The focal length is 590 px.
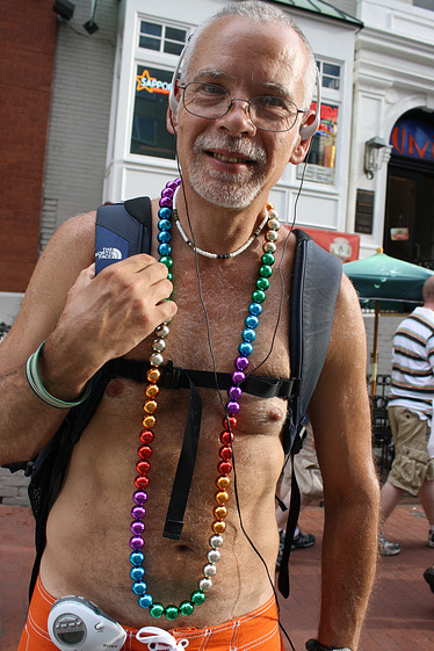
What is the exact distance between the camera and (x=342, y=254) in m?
11.6

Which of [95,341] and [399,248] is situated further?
[399,248]

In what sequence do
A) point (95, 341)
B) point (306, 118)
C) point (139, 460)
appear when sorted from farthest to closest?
1. point (306, 118)
2. point (139, 460)
3. point (95, 341)

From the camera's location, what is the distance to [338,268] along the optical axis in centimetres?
163

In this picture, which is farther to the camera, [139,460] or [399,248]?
[399,248]

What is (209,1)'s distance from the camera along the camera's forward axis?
1099 cm

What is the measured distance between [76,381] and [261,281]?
636 millimetres

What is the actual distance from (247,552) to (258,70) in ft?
4.08

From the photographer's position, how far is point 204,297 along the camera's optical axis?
1592 millimetres

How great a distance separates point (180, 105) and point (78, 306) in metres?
0.73

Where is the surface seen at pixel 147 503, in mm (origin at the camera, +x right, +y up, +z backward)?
(-167, -429, -1419)

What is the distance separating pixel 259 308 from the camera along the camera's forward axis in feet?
5.21

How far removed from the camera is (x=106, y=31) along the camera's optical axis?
11477 millimetres

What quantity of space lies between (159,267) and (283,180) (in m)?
10.4

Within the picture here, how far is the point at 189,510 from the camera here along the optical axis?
1.44m

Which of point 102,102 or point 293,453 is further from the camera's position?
point 102,102

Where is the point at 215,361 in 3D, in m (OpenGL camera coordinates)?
(0.00, -0.09, -1.51)

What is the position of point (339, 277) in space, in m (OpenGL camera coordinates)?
(0.34, 0.13, -1.62)

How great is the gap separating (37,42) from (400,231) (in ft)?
28.1

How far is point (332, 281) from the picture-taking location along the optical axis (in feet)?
5.25

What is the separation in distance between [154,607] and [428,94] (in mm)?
14123

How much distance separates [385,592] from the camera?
169 inches

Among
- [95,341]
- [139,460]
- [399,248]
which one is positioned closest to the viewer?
[95,341]
